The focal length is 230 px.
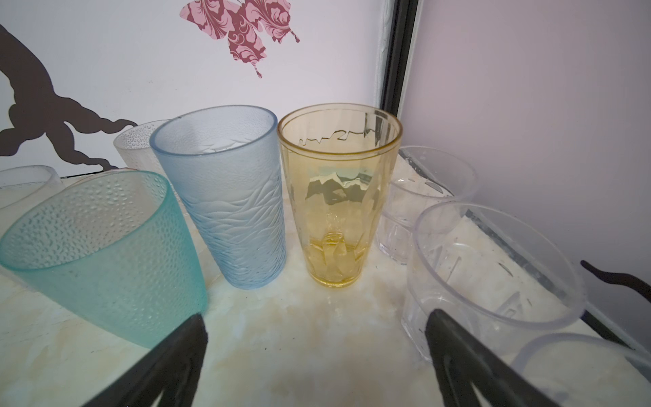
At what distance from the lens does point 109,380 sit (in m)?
0.166

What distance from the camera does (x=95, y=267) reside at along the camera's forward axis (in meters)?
0.113

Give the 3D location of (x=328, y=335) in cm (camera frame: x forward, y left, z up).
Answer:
(18.4, -0.9, -10.8)

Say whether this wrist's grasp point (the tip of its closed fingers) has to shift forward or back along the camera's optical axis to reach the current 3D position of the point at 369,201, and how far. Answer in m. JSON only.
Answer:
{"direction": "forward", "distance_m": 0.057}

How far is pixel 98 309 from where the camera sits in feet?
0.422

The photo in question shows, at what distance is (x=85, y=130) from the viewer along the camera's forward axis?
1.288 ft

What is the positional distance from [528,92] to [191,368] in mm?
386

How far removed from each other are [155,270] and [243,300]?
91 millimetres

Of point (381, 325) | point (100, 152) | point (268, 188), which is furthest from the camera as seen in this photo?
point (100, 152)

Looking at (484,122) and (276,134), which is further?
(484,122)

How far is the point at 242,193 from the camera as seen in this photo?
0.490 feet

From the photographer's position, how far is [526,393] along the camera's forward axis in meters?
0.056

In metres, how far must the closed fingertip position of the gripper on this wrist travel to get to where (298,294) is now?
0.126

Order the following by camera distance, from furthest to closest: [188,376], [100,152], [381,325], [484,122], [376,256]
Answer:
[100,152] > [484,122] > [376,256] > [381,325] > [188,376]

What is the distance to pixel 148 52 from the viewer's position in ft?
1.209

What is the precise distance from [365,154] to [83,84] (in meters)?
0.489

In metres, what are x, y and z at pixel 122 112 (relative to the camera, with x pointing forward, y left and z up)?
(0.396, 0.336, 0.132)

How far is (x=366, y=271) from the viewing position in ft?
0.756

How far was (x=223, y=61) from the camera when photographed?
1.322ft

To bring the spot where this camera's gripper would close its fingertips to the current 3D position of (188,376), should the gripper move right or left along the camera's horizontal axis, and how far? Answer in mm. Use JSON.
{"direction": "left", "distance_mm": 46}

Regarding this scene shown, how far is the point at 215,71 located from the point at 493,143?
0.455 metres

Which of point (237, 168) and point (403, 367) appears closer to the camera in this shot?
point (237, 168)

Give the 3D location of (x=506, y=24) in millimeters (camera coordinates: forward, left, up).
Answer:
(277, -230, 192)

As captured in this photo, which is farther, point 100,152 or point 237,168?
point 100,152

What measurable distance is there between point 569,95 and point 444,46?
0.190 meters

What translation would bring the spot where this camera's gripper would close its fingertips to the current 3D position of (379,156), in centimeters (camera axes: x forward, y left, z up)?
(3.3, -3.6, 7.0)

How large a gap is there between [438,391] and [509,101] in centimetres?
31.3
